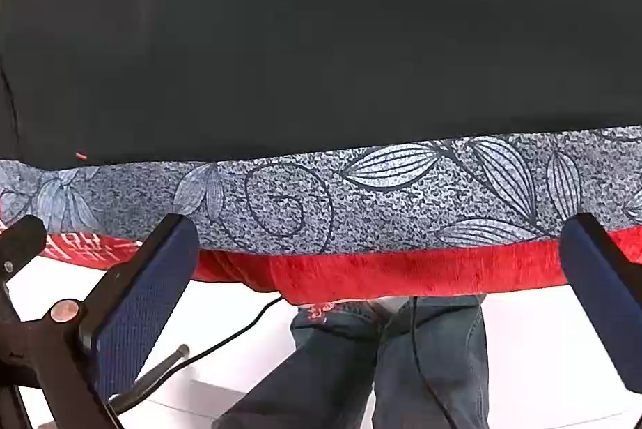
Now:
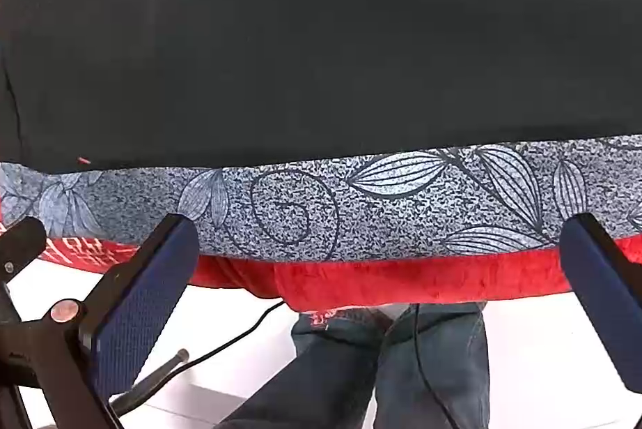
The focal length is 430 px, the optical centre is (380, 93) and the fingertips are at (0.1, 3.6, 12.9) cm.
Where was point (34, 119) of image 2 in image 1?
[30, 116]
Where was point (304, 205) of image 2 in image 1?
[298, 198]
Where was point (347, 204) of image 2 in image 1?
[340, 197]
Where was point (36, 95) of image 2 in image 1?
[32, 92]
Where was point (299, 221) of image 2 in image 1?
[293, 214]
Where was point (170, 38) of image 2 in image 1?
[160, 31]
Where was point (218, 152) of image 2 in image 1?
[213, 143]
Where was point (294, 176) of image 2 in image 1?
[287, 168]
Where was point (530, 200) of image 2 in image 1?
[524, 192]
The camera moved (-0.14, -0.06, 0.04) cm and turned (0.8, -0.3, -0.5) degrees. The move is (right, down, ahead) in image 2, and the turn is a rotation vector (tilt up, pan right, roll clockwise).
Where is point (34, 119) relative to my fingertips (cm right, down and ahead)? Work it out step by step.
Same point in image 1: (30, 116)
Lens distortion: too large to triangulate
Depth by eye ≈ 22.2 cm
Right of the camera ≈ -23.6 cm
Down from the camera ≈ 1.8 cm
Offset = (right, down, depth) − fingertips = (-23.6, 1.8, 22.2) − (0.1, 3.6, 12.9) = (-23.7, -1.8, 9.3) cm
Is that point where the fingertips would close? no
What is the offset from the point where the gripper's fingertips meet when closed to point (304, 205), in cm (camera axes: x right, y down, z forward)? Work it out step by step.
Same point in image 1: (298, 198)
Lens distortion: small
Corrected for the turn = (298, 198) rotated by (-0.8, 0.3, 0.5) degrees = (299, 204)
Disparity in x = 299 − 304 = -5 px, too small to triangulate
Depth by eye ≈ 19.5 cm
Right of the camera ≈ -3.6 cm
Down from the camera ≈ 5.3 cm
Offset = (right, down, depth) − fingertips = (-3.6, 5.3, 19.5) − (0.1, 3.6, 12.9) = (-3.7, 1.7, 6.6) cm
Is that point where the fingertips would close? no
